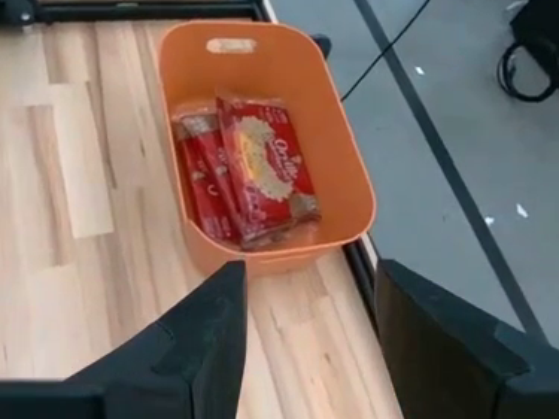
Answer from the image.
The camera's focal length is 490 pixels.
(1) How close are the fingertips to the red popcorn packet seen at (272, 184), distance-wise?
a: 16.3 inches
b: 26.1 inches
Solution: a
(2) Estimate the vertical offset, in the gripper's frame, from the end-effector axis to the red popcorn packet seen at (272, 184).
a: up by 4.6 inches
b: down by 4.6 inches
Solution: b
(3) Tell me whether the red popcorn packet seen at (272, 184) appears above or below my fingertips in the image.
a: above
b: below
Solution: a
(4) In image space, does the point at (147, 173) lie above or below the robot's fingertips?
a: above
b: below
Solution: a
